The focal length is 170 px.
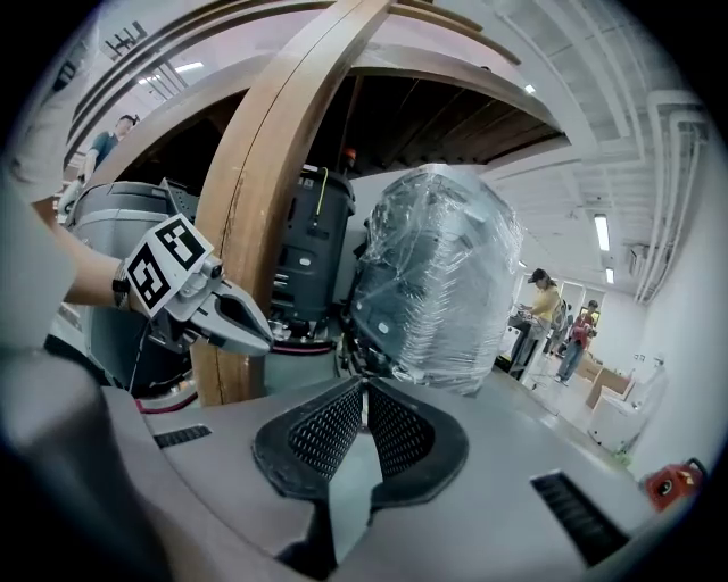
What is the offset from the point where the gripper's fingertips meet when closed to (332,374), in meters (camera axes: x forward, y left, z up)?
(0.776, 0.175, -0.397)

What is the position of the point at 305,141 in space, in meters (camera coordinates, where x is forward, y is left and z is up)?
(0.317, 0.143, 0.361)

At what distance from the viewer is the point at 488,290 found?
1.868ft

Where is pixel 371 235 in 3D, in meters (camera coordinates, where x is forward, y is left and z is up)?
(0.772, -0.026, 0.265)

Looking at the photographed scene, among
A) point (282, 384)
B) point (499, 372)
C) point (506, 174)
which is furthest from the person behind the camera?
point (506, 174)

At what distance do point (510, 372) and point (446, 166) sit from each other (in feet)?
6.799

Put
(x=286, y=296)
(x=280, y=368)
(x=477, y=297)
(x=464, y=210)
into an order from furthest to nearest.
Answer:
(x=286, y=296), (x=280, y=368), (x=477, y=297), (x=464, y=210)

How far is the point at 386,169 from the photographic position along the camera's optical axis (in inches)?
61.50

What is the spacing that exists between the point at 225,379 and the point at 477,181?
0.953m

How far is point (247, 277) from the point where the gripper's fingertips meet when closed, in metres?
0.293

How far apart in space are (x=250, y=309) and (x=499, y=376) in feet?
6.532

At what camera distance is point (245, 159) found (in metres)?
0.233

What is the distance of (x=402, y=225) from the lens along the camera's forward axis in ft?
2.005

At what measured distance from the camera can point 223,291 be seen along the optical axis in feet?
0.631

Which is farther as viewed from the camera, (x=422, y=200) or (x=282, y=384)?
(x=282, y=384)

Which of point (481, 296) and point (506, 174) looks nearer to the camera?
point (481, 296)

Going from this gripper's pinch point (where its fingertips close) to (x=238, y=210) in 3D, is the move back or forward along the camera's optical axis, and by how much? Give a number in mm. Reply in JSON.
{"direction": "forward", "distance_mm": 148}

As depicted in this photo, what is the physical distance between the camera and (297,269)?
0.867 m

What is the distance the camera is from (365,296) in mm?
812

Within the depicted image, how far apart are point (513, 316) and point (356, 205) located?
7.132ft

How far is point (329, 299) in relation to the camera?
102.2 centimetres

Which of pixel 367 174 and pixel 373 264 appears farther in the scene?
pixel 367 174

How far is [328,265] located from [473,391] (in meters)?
1.020

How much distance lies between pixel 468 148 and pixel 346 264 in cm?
180.9

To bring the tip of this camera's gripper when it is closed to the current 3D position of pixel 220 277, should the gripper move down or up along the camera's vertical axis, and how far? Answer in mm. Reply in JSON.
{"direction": "up", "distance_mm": 73}

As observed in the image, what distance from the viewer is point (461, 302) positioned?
542mm

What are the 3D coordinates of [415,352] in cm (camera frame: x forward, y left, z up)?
(55.5, -17.0, -20.5)
